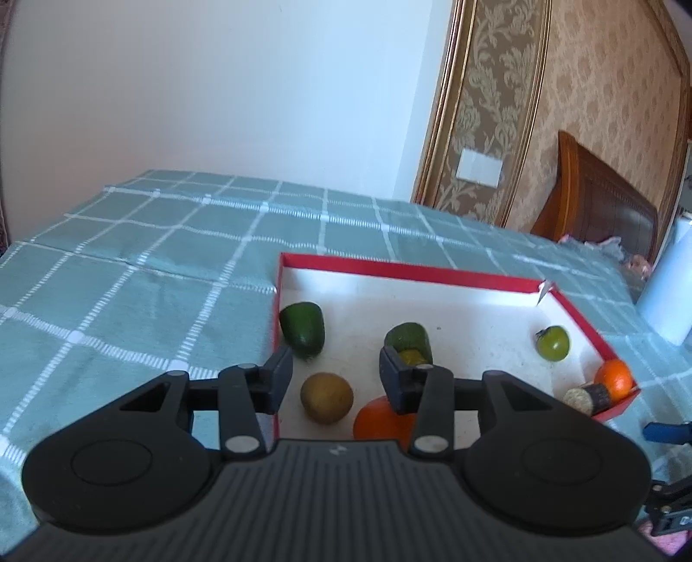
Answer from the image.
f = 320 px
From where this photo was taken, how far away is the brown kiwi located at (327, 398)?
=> 16.3cm
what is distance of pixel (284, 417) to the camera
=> 17.0cm
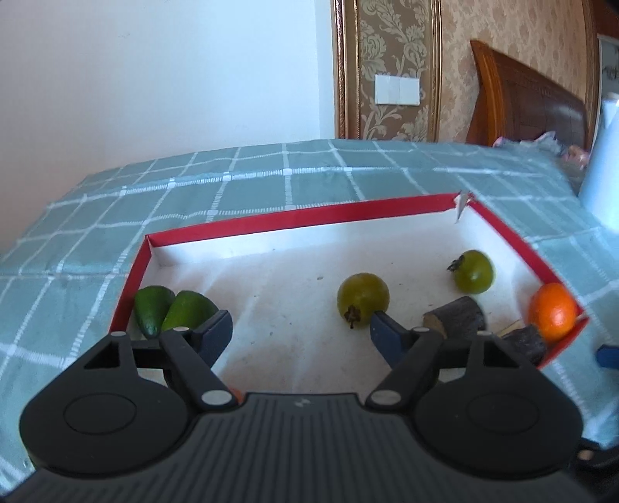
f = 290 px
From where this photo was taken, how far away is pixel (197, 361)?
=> 7.5cm
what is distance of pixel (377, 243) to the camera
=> 25.7cm
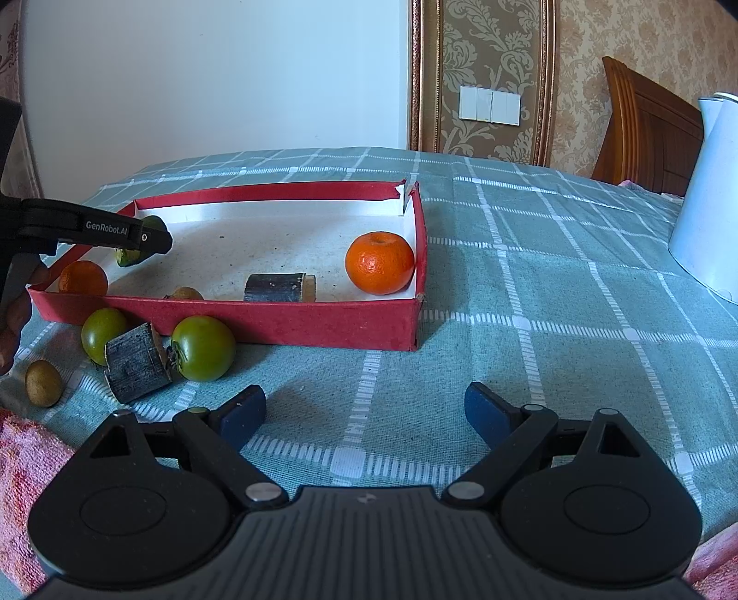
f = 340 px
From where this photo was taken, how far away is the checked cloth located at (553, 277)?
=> 25.0cm
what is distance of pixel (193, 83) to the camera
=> 69.0cm
